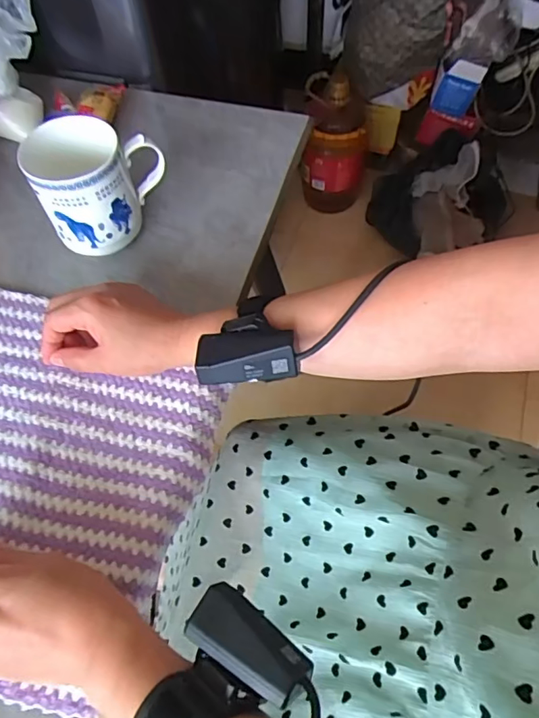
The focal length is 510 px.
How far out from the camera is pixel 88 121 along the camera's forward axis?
17.57 inches

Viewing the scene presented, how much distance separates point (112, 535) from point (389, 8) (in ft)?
3.53

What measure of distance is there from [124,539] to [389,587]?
224 millimetres

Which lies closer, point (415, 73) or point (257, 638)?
point (257, 638)

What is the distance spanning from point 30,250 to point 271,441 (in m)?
0.32

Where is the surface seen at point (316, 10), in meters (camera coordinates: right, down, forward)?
(0.098, -0.729, 1.076)

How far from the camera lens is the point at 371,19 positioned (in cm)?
101.6

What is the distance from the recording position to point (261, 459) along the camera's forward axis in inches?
21.86

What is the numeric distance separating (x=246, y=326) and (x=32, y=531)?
0.21 meters

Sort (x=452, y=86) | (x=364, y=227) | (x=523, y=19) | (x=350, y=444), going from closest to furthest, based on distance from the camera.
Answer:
(x=350, y=444) → (x=523, y=19) → (x=452, y=86) → (x=364, y=227)

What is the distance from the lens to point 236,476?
0.57 meters

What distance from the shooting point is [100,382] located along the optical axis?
1.419 feet

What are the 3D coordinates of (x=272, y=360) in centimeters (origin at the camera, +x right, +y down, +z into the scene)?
(0.2, 0.1, 35.0)

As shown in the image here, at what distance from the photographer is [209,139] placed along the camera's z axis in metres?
0.58

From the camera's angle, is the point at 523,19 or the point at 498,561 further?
the point at 523,19

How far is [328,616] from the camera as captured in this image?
0.47 metres

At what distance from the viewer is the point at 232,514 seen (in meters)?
0.56

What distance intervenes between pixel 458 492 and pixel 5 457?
0.37 metres

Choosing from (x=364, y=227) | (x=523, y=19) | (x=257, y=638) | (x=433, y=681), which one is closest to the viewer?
(x=257, y=638)

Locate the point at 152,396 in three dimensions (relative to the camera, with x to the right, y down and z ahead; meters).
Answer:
(-0.096, 0.031, 0.426)

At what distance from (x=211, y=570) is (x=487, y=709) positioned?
30.3cm

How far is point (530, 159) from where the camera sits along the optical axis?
1.38 m
